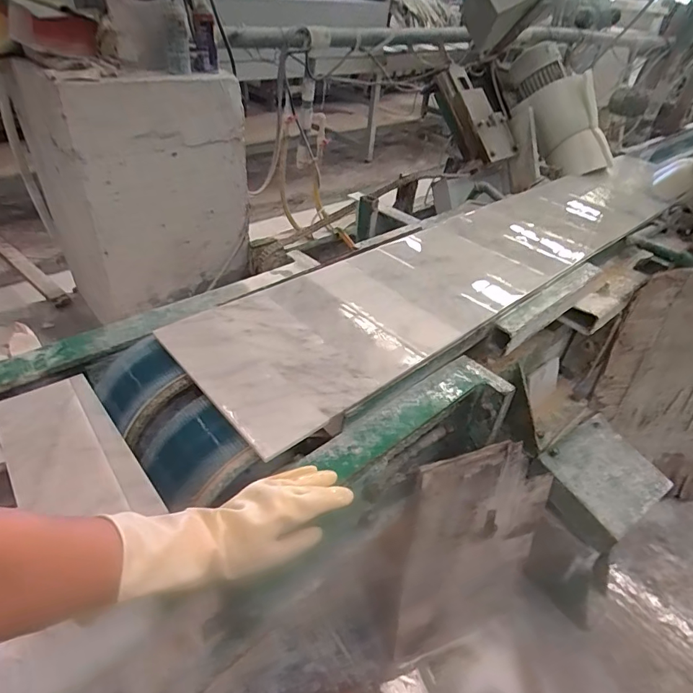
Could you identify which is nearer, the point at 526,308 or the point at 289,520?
the point at 289,520

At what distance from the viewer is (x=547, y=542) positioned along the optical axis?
104.0cm

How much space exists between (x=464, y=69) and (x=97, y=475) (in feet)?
4.589

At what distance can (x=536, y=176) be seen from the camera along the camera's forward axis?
1.404 meters

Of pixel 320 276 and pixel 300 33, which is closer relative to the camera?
pixel 320 276

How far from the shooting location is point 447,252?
95.7 cm

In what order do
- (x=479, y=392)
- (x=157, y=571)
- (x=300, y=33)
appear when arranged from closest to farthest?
1. (x=157, y=571)
2. (x=479, y=392)
3. (x=300, y=33)

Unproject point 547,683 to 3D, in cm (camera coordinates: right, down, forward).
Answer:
(44.1, 73.8, 100.3)

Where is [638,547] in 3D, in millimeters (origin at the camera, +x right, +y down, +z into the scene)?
(794, 547, 1245)

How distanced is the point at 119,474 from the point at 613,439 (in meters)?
1.055

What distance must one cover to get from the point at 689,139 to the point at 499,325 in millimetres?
1634

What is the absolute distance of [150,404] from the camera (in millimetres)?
632

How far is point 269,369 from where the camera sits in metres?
0.656

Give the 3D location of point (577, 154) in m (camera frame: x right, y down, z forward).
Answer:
(0.670, -0.558, 1.327)

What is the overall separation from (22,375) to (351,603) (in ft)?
2.835

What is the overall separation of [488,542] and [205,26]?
1.383 metres

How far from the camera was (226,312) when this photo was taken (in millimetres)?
753

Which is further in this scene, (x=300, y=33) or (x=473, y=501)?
(x=300, y=33)

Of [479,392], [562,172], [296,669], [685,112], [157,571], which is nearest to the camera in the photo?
[157,571]

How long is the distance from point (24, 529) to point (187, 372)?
1.227ft

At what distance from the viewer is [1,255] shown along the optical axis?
82.57 inches

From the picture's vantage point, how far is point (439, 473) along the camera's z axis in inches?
29.10

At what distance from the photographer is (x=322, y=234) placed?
2188mm
